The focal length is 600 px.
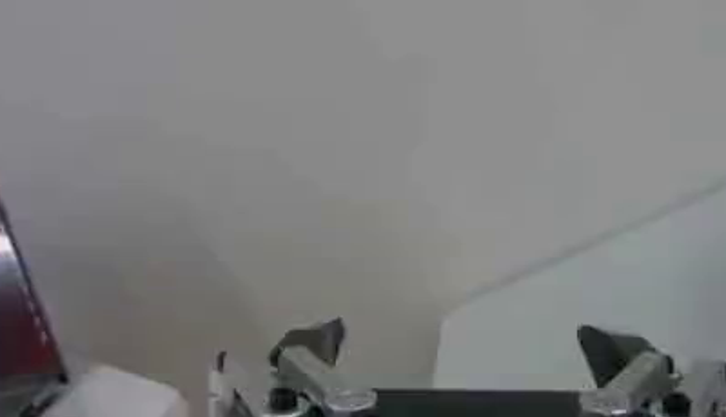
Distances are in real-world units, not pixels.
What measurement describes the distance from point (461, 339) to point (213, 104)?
42.1 centimetres

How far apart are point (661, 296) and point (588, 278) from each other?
109 mm

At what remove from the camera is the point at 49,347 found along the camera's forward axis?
2.163 feet

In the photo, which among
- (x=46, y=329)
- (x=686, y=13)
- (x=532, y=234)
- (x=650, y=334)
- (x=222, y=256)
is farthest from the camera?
(x=222, y=256)

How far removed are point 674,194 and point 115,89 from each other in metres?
0.70

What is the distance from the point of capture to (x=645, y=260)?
2.057ft

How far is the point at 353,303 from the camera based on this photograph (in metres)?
0.83

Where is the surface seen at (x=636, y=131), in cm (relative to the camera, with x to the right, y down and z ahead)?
(31.4, -8.8, 65.3)

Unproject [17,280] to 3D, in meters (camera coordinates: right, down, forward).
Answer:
(-0.353, 0.073, 0.663)

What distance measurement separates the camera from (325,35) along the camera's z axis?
27.40 inches

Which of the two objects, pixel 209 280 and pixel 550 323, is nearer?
pixel 550 323

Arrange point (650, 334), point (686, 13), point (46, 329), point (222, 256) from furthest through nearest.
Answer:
point (222, 256) > point (46, 329) > point (686, 13) > point (650, 334)

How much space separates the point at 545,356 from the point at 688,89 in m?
0.33

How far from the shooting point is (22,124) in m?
0.84

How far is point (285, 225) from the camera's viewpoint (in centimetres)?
80.9

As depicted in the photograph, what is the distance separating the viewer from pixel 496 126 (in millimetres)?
689

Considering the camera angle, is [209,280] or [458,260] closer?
[458,260]

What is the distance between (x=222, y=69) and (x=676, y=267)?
1.849 ft

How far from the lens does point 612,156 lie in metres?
0.67

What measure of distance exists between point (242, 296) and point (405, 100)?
0.37 m

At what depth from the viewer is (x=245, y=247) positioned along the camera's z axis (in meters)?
0.84

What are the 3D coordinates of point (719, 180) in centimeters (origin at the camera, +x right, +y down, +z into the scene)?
(41.6, -3.2, 65.2)

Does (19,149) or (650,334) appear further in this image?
(19,149)
